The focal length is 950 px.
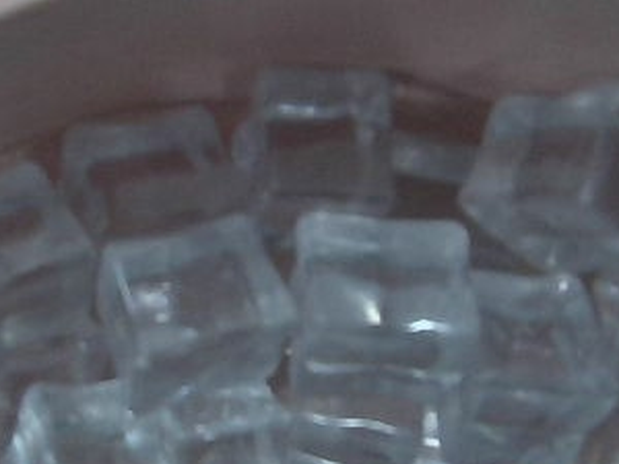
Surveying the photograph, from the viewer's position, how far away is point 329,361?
17.6cm

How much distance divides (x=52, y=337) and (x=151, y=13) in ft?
0.23

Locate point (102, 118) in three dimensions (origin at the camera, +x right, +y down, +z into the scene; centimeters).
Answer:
(-4.3, -2.4, 19.6)

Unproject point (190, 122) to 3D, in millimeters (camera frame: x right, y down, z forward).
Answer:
(-24, -23, 195)

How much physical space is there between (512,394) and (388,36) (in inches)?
2.93

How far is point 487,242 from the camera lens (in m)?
0.19

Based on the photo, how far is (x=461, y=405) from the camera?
0.18 meters

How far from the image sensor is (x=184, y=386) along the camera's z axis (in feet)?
0.57

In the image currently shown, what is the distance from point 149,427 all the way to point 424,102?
84 mm

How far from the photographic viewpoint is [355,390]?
6.96 inches

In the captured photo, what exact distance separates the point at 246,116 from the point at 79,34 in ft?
0.13

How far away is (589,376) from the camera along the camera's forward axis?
181 mm

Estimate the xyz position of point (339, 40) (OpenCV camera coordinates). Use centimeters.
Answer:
(0.6, -3.9, 19.5)

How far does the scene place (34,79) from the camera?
19.5cm

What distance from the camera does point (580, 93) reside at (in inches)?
7.67

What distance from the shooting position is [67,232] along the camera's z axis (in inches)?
7.29
